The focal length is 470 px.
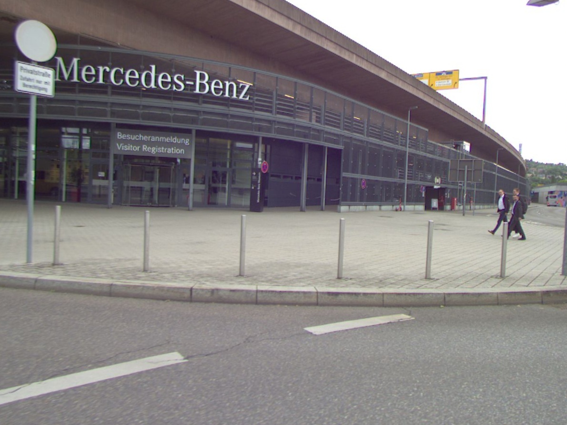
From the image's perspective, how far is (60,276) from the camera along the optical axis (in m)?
6.44

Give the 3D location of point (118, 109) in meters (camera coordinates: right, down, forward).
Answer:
(-7.67, -4.60, 21.80)

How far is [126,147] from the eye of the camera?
22976 millimetres

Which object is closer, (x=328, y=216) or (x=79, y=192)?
(x=328, y=216)

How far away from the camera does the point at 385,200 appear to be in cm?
3610

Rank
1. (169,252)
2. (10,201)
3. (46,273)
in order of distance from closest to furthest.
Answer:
(46,273) < (169,252) < (10,201)

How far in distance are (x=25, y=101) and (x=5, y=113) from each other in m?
0.98

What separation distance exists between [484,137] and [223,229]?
68780 millimetres

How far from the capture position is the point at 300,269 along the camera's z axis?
25.6 feet

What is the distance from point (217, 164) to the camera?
3302cm

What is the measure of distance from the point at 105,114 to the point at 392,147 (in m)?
22.6

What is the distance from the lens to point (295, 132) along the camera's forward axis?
2597 centimetres

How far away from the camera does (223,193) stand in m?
31.7

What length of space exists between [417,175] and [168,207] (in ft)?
94.4

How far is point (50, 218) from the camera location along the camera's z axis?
16.6 metres

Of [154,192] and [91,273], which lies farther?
[154,192]

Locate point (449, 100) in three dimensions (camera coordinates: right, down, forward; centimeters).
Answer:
(1796, -1173, 5137)

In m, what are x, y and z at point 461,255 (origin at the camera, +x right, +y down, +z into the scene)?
(3.94, 0.92, 10.61)

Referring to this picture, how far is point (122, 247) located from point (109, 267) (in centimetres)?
284

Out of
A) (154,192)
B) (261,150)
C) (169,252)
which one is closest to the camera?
(169,252)

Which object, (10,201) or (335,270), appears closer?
(335,270)

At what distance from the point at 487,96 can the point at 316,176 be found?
143ft

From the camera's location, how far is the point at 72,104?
2149 cm
